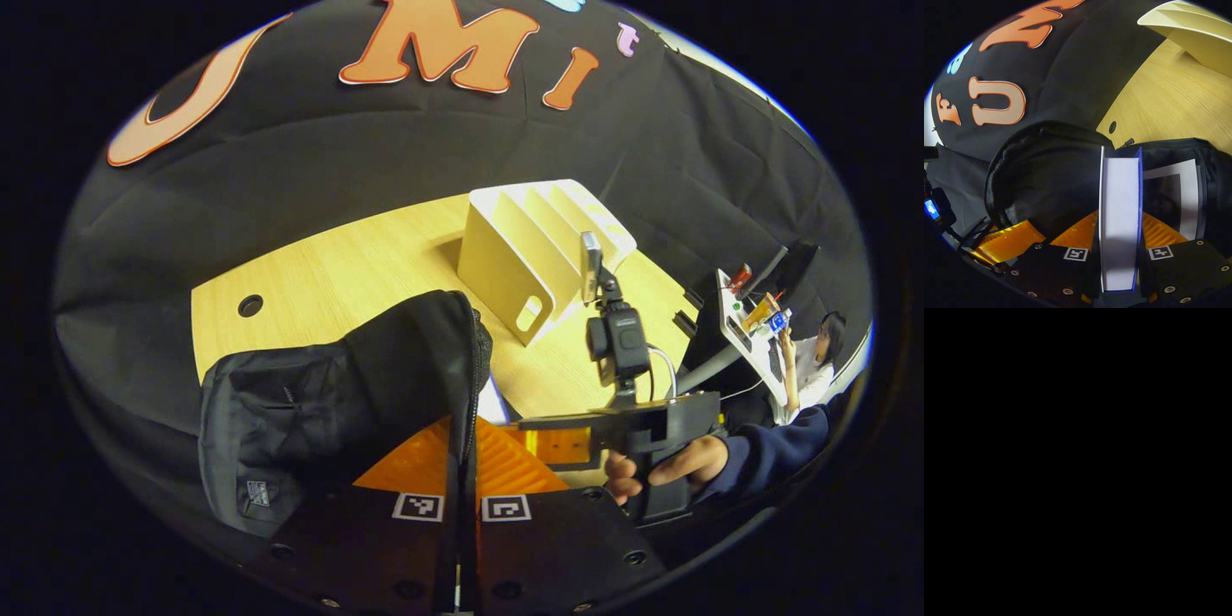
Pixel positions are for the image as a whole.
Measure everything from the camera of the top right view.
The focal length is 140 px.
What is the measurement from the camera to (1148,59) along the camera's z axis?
0.361 m

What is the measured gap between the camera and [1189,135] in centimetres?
19.2

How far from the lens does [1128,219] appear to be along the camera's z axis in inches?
3.69

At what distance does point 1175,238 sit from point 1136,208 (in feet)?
0.145

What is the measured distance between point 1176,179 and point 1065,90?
516 millimetres

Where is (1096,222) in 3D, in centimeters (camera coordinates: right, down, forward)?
(1.4, 7.3, 11.5)

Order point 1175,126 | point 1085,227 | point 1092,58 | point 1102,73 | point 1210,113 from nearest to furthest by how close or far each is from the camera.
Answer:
point 1085,227 < point 1210,113 < point 1175,126 < point 1092,58 < point 1102,73

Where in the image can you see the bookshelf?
(1224, 38)

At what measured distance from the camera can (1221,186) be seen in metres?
0.095

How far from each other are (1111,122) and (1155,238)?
21.46 inches

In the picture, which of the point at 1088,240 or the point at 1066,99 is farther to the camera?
the point at 1066,99

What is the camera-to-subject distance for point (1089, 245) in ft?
0.257

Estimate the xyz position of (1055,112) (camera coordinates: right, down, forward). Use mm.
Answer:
(-109, -212, 598)

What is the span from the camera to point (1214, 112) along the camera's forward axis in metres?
0.134

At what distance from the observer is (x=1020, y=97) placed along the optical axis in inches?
19.47

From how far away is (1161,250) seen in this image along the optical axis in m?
0.051

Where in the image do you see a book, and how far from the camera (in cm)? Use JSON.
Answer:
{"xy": [1119, 200], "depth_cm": 10.1}

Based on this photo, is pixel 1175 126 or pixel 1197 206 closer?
pixel 1197 206

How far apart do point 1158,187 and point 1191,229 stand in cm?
9.8
